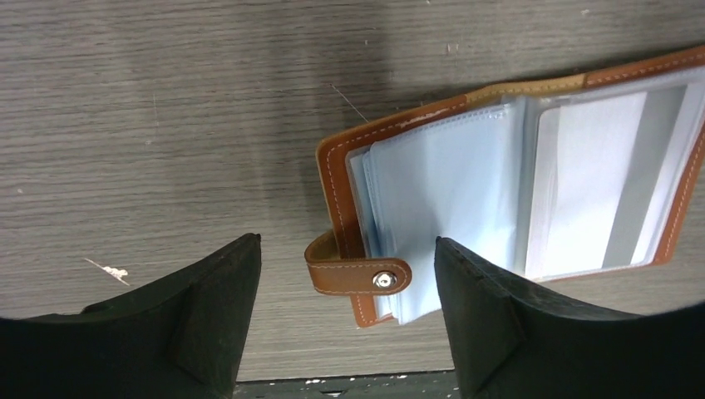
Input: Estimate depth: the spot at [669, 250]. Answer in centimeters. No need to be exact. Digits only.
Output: 17
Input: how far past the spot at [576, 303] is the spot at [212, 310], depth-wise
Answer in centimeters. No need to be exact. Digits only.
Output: 2
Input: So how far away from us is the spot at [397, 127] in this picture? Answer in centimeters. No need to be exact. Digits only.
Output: 12
